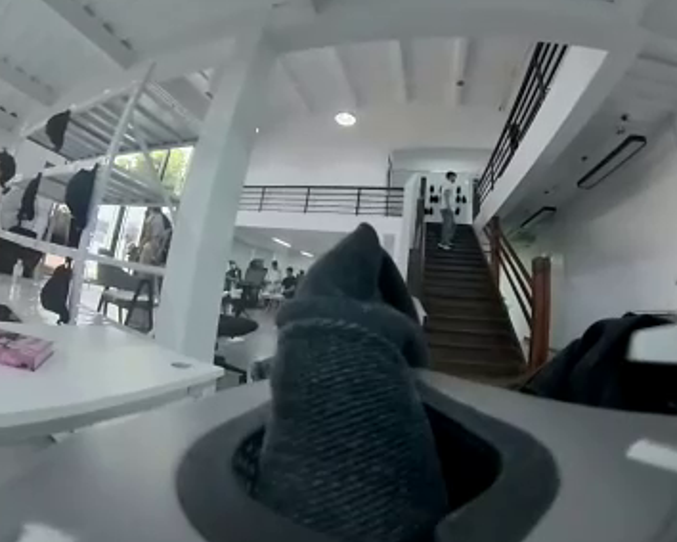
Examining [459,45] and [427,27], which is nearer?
[427,27]

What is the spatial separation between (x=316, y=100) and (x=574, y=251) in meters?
6.767

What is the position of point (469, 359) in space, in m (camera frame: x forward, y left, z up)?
(3.102, -1.482, -1.047)

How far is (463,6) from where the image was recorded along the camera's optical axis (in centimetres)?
113.0

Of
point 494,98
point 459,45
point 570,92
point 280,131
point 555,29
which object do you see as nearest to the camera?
point 555,29

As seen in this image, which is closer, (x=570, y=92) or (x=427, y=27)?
(x=427, y=27)

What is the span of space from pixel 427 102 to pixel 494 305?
5.984 m

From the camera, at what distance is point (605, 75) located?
1.247 metres

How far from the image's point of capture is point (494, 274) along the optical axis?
4.437 meters

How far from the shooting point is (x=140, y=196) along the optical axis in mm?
1598

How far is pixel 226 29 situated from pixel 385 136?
6.278 meters

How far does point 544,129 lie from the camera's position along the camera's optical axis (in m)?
2.276

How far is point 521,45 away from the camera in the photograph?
3.914 meters

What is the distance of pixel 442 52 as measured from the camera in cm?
488.2

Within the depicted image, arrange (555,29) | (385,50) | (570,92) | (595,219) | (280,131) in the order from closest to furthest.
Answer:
(555,29) → (570,92) → (595,219) → (385,50) → (280,131)

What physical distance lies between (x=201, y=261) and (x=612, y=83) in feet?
9.768

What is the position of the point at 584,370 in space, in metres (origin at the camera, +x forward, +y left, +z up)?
(0.168, -0.177, -0.080)

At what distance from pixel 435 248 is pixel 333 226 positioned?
2748 mm

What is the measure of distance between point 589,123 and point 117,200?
425.8cm

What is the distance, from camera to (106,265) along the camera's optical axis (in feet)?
6.224

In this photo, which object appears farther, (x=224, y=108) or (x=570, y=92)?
(x=570, y=92)

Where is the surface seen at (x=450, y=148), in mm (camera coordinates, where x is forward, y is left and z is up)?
(6802, -2965, 3211)

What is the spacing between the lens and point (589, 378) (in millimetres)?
165
